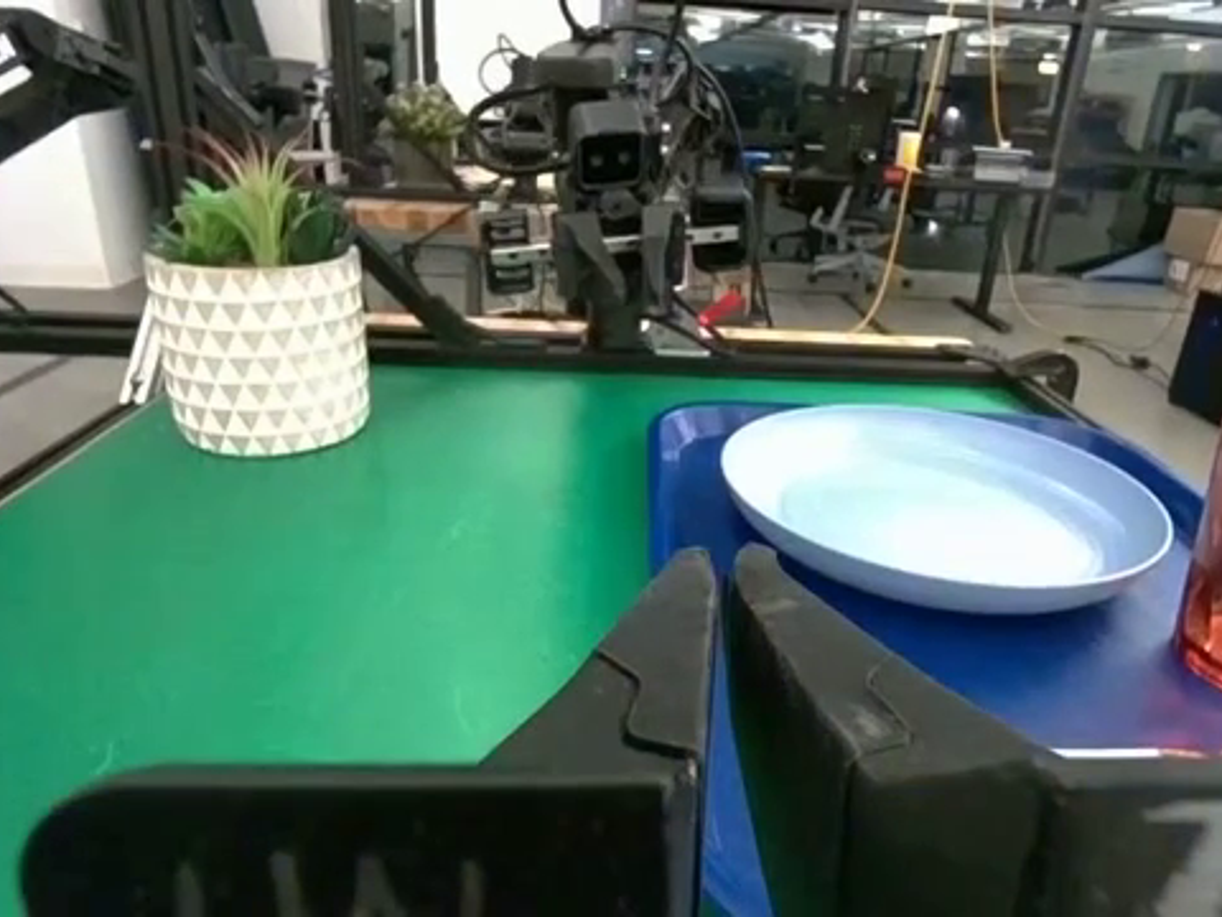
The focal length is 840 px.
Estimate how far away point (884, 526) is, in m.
0.496
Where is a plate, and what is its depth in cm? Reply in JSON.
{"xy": [940, 508], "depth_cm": 51.7}
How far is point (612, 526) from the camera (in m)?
0.501
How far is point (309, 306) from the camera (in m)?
0.536
